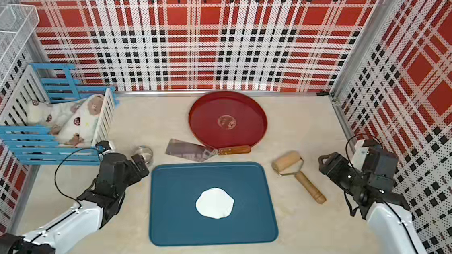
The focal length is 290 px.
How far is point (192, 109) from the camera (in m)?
1.168
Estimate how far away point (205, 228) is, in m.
0.888
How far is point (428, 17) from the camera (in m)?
0.804
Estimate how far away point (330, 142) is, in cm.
107.7
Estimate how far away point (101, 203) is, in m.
0.642
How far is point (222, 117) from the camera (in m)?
1.143
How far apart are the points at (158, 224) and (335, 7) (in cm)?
90.9
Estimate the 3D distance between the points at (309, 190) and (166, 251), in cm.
48.7
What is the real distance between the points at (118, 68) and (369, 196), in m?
0.963
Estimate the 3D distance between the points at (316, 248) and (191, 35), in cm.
80.6
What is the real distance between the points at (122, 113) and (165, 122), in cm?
17.9
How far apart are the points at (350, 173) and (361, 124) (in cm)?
48.4
